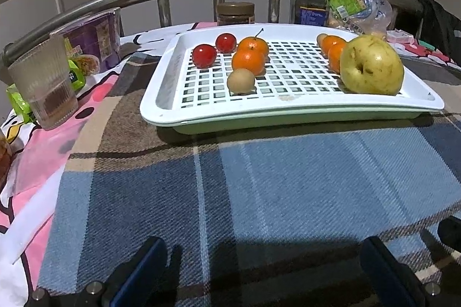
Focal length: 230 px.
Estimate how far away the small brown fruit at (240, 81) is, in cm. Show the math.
Physical size ≈ 2.6 cm
Opposite edges: (227, 81), (255, 81)
Apparent size = 255 − 227 = 28 px
Depth = focal length × physical size ÷ apparent size = 230 × 2.6 ÷ 28 = 21.4 cm
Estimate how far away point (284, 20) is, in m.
0.54
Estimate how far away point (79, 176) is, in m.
0.15
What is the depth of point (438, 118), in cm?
24.0
